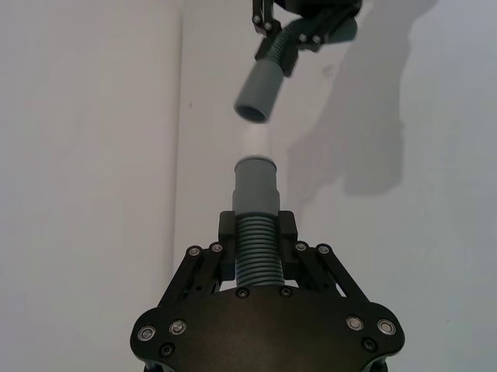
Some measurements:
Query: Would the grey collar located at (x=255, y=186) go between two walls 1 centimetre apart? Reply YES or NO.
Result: NO
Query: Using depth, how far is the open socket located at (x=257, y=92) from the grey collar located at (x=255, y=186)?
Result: approx. 6.9 centimetres
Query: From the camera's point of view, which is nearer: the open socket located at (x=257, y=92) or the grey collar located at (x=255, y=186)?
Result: the grey collar
